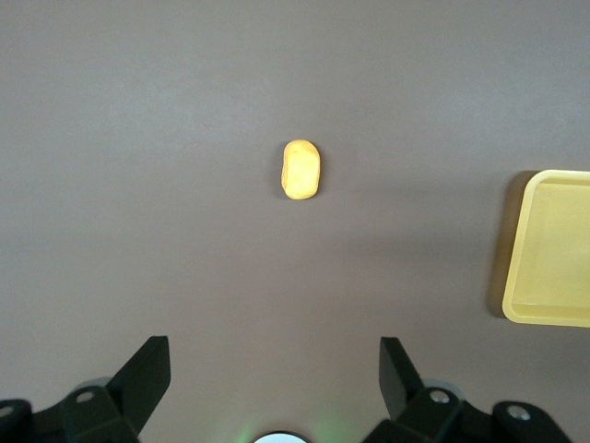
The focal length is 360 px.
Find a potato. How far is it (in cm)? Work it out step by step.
Pixel: (302, 169)
Edge pixels: (298, 200), (303, 139)
Apparent span = √((303 - 298)² + (200 - 139)²) = 61 px
Actual span ≈ 9.4 cm
Depth = focal length × actual span / apparent span = 360 × 9.4 / 61 = 55.5 cm
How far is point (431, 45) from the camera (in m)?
0.543
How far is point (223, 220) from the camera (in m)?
0.615
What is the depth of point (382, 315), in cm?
64.2
